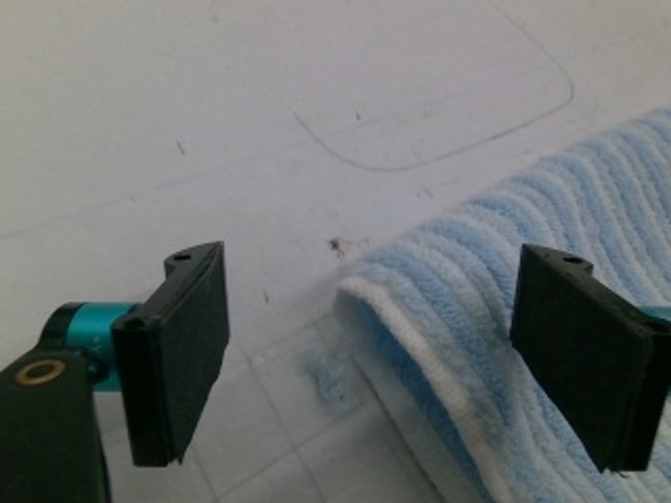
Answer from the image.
Input: What distance separates the spot at (179, 80) from the camera?
Output: The spot at (179, 80) sits about 15.8 centimetres away.
Input: What distance separates the spot at (428, 248) from the camera?
Output: The spot at (428, 248) sits about 10.7 centimetres away.
Input: What distance separates the spot at (185, 388) from the camera?
Output: The spot at (185, 388) sits about 7.1 centimetres away.
Input: What distance separates the spot at (307, 338) from the camera?
Output: The spot at (307, 338) sits about 11.9 centimetres away.
Input: What distance separates the spot at (347, 135) from the camera?
Output: The spot at (347, 135) sits about 16.4 centimetres away.
Input: What distance separates the spot at (567, 78) from the camera?
Output: The spot at (567, 78) sits about 22.2 centimetres away.
Input: For this image, determine the depth of the spot at (642, 76).
Output: It's roughly 24.1 centimetres from the lens.
